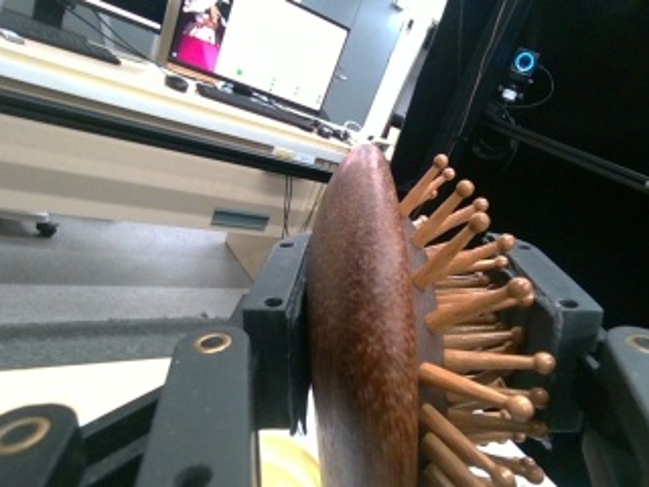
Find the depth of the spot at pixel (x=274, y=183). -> around 160 cm
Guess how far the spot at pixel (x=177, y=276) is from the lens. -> around 184 cm
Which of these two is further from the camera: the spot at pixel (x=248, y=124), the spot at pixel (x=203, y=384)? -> the spot at pixel (x=248, y=124)
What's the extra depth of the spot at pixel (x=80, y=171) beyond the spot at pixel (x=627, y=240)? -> around 17 cm
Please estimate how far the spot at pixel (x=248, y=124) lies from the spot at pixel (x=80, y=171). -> around 50 cm
